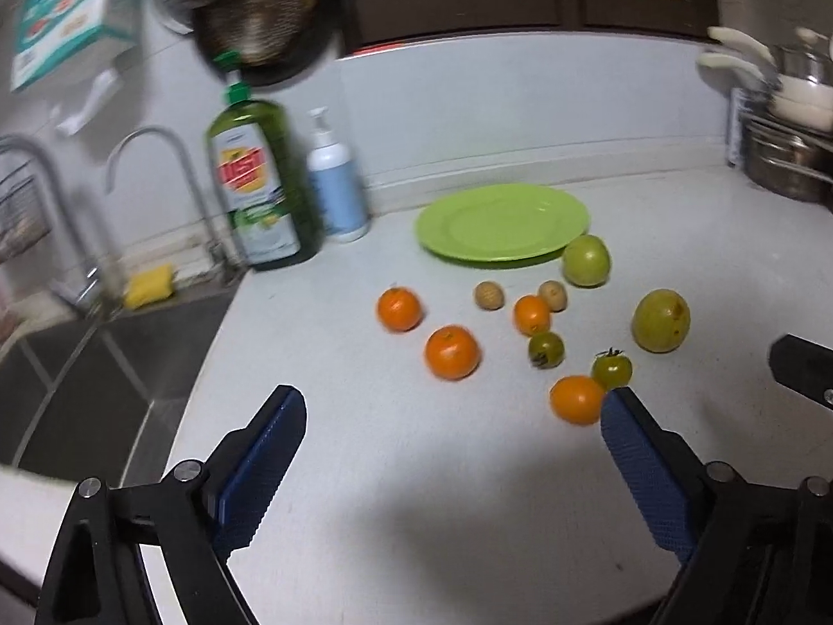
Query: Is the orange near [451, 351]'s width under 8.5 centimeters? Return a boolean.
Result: true
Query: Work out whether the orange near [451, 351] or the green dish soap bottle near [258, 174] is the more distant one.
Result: the green dish soap bottle
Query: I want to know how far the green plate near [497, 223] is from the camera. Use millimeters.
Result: roughly 510 millimeters
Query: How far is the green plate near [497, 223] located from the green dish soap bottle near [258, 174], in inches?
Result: roughly 12 inches
